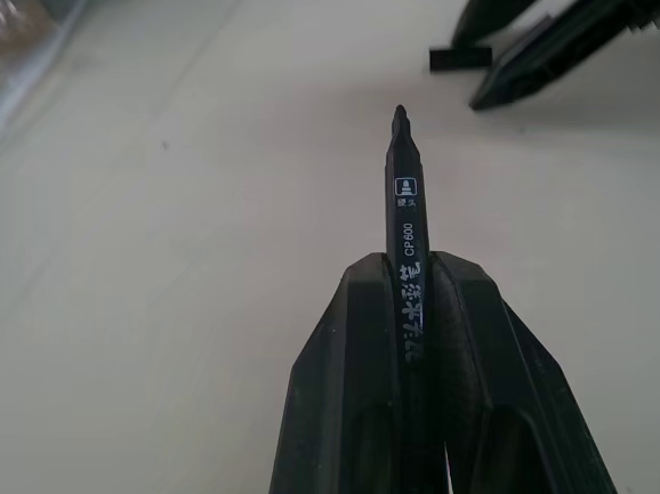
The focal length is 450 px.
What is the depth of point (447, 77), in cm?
22.6
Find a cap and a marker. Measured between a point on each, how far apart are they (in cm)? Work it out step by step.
Cap: pixel (459, 59), depth ≈ 23.0 cm
Marker: pixel (408, 201), depth ≈ 9.7 cm
Difference across the image ≈ 9.1 cm
Depth difference = 23.0 - 9.7 = 13.3 cm
Distance = √(difference across the image² + depth difference²) = √(9.1² + 13.3²) = 16.1 cm
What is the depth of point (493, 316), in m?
0.068
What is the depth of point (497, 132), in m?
0.196
